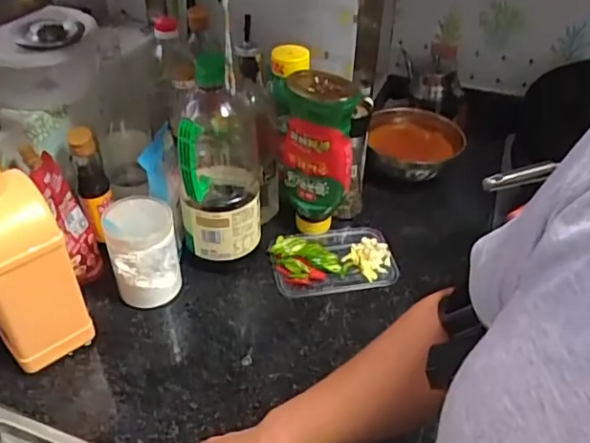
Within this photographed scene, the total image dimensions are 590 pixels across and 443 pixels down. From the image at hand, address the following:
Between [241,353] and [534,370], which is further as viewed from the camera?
[241,353]

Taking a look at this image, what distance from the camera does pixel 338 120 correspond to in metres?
0.699

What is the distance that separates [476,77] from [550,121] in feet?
0.893

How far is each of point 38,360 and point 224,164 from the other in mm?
333

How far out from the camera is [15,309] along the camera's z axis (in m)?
0.593

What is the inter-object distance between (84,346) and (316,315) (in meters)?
0.289

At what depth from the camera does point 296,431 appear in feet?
1.522

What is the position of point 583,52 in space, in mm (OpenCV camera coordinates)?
(508, -298, 989)

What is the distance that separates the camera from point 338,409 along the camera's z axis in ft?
1.493

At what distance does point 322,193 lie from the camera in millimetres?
779

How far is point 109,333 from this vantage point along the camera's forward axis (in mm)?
697

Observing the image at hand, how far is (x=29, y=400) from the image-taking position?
24.67 inches

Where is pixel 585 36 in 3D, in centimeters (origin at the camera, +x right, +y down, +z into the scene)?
(50.4, -32.0, 97.4)

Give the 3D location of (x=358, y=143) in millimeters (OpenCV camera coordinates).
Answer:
(89, -111, 796)

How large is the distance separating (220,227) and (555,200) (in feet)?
1.630

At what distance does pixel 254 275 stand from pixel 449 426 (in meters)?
0.528

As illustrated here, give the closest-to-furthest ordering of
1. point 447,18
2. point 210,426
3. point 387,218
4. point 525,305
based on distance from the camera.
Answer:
point 525,305
point 210,426
point 387,218
point 447,18

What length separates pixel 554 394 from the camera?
232 millimetres

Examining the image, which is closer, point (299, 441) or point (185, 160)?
point (299, 441)

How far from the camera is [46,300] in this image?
61.9 centimetres

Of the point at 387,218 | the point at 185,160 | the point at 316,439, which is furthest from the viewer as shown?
the point at 387,218

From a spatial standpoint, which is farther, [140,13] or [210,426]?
[140,13]

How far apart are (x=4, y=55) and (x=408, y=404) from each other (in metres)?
0.571
